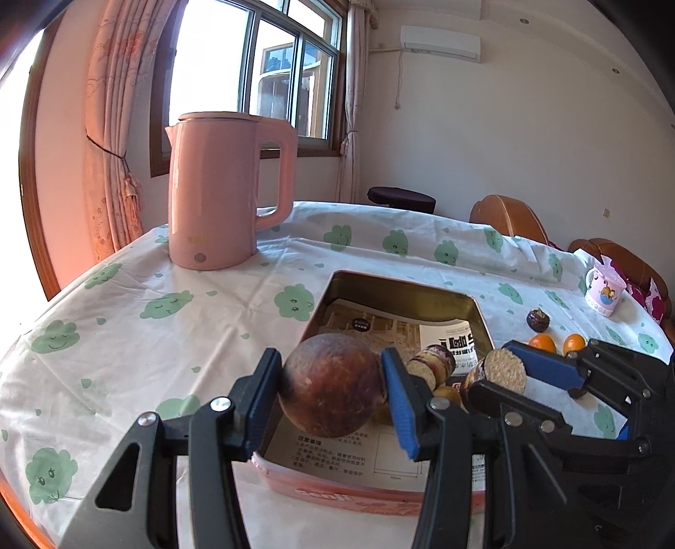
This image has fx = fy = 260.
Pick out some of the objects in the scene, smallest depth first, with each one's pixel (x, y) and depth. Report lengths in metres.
pink electric kettle: [214, 222]; 0.307 m
brown leather chair: [510, 216]; 1.150 m
dark stool: [397, 198]; 1.922 m

